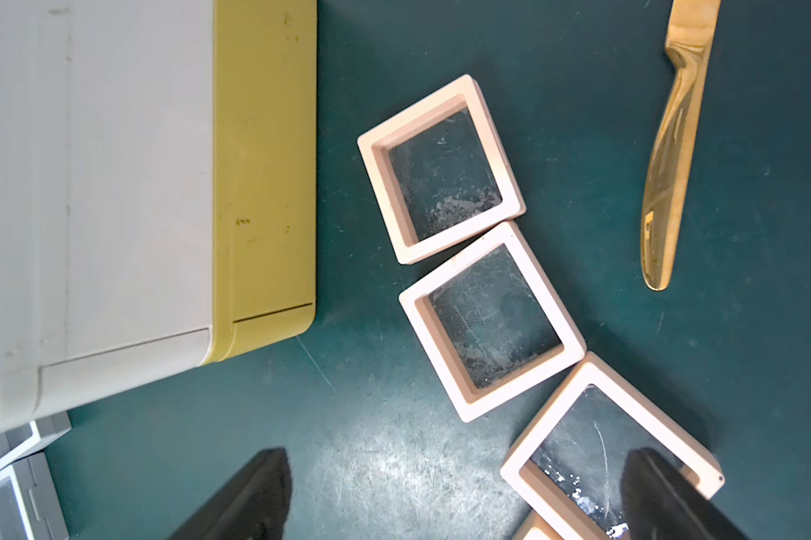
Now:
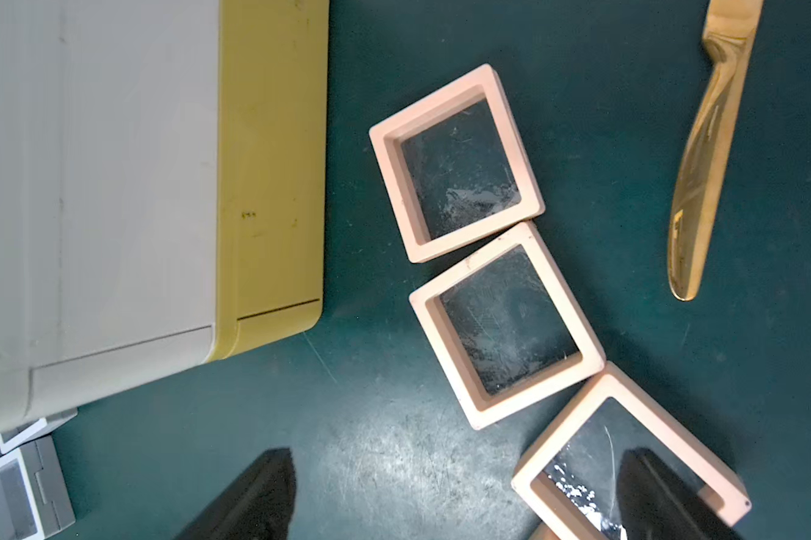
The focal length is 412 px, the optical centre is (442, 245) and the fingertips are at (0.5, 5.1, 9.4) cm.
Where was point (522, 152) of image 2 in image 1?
[502, 156]
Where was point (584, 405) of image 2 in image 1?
[567, 393]
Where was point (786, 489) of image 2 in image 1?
[759, 464]
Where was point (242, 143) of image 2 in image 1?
[236, 153]
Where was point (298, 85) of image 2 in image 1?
[288, 98]
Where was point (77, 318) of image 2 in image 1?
[83, 319]
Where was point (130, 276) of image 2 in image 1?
[131, 280]
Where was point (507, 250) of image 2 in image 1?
[491, 249]
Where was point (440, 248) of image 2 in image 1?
[427, 249]
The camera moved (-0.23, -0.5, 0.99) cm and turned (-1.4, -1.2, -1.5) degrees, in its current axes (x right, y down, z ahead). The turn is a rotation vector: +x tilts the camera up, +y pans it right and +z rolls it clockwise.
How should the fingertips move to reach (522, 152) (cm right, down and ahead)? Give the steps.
In image 1: (502, 156)
Lens distortion: small
Corrected for the turn = (502, 156) rotated by (1.4, 1.2, 1.5) degrees = (514, 147)
Parallax in x = 514 - 522 = -8 px, too small to triangulate
Depth by eye ≈ 19.2 cm
Right of the camera ≈ 3.7 cm
Down from the camera ≈ -4.0 cm
Offset = (right, down, depth) - fingertips = (3.7, -4.0, 19.2) - (0.5, 5.1, 9.4) = (3.2, -9.1, 9.8) cm
Would the fingertips close on that exact spot? no
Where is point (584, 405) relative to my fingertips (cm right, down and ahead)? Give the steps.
In image 1: (567, 393)
Lens distortion: small
Corrected for the turn = (567, 393) rotated by (1.4, 1.2, 1.5) degrees = (572, 386)
Parallax in y = 386 - 405 = -19 px
Pixels from centre = 386 - 245 = 141 px
Depth = (focal length · move down - pixels from centre · move ahead) / parallax = (412 · (-0.5) - 141 · 0.99) / (-19) = (-206 - 139.59) / (-19) = -345.59 / (-19) = 18.2 cm
Right of the camera ≈ 6.3 cm
Down from the camera ≈ 6.6 cm
Offset = (right, down, depth) - fingertips = (6.3, 6.6, 18.2) - (0.5, 5.1, 9.4) = (5.8, 1.5, 8.8) cm
Would the fingertips close on that exact spot? no
